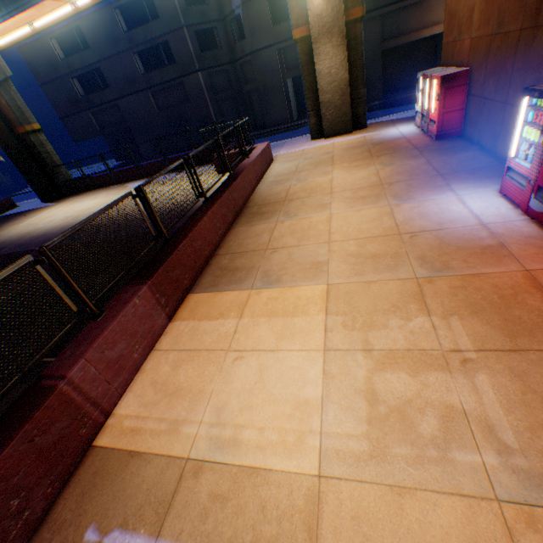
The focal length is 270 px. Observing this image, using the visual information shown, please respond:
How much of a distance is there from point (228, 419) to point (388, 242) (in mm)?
4467

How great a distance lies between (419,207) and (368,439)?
553 cm

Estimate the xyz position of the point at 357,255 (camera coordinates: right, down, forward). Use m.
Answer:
(1.76, -0.32, 5.54)

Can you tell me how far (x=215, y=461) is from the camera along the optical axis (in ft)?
10.0

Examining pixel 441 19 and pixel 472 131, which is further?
pixel 441 19

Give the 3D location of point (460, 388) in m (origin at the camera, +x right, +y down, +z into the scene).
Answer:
(2.11, 1.31, 3.04)

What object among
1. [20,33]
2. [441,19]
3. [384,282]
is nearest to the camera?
[384,282]

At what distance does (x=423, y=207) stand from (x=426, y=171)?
240cm

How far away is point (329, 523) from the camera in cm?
241

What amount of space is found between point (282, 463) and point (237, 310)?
265cm

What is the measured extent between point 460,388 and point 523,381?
0.63 metres

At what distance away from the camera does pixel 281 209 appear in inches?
333

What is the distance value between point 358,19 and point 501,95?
8588mm

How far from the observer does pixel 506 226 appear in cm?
511

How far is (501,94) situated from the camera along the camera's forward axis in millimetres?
7203

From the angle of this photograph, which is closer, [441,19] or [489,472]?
[489,472]

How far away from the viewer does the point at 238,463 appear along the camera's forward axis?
298 cm

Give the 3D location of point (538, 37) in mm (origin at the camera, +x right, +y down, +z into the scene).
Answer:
(5601, -4907, 5699)

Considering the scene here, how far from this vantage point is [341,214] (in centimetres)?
722

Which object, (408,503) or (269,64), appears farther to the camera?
(269,64)

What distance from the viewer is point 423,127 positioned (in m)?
11.3

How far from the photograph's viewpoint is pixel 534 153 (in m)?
4.84

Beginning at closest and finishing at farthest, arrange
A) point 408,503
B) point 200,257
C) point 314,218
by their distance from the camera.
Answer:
point 408,503
point 200,257
point 314,218
